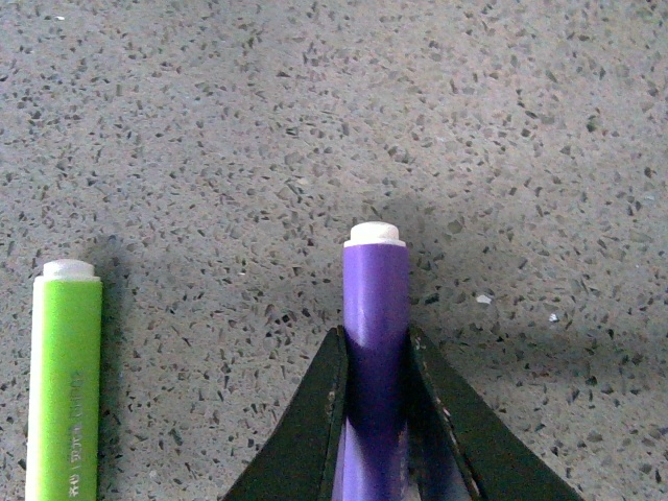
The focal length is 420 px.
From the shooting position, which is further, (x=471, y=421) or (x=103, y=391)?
(x=103, y=391)

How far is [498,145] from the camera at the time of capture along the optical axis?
11.0cm

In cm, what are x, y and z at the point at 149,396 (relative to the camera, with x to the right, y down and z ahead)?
(-5.0, 3.8, 11.2)

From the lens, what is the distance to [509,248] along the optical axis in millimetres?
106

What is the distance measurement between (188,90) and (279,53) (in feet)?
0.10

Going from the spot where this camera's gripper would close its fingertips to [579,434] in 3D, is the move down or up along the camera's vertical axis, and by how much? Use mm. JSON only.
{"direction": "down", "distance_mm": 21}

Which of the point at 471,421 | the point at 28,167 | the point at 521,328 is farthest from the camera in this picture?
the point at 28,167

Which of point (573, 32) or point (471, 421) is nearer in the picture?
point (471, 421)

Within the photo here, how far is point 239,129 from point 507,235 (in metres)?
0.08

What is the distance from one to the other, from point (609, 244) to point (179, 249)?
0.11 m

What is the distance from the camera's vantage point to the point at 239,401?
0.356 ft

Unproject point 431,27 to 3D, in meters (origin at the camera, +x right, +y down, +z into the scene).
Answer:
(0.028, -0.065, 0.117)

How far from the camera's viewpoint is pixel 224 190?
0.383 feet

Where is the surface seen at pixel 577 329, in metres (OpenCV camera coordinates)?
(0.060, 0.018, 0.102)

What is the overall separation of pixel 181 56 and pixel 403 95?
6.8 centimetres

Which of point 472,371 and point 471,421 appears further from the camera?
point 472,371

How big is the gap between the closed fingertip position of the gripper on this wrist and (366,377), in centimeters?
1.3

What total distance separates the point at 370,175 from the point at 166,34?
0.08 m

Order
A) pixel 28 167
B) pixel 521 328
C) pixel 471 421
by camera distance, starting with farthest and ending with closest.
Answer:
pixel 28 167 → pixel 521 328 → pixel 471 421

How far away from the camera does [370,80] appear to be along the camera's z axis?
0.12m

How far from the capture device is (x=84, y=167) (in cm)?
12.3

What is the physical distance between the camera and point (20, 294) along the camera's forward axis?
0.394 ft

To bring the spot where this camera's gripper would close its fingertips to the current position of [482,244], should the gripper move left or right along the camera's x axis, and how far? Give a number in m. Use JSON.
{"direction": "right", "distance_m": 0.029}

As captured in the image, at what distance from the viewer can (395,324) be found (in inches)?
3.59

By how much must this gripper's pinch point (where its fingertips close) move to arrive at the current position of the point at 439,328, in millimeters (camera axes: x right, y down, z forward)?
(18, -3, 4)

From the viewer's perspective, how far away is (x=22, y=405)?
0.12m

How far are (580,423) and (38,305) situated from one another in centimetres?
13.8
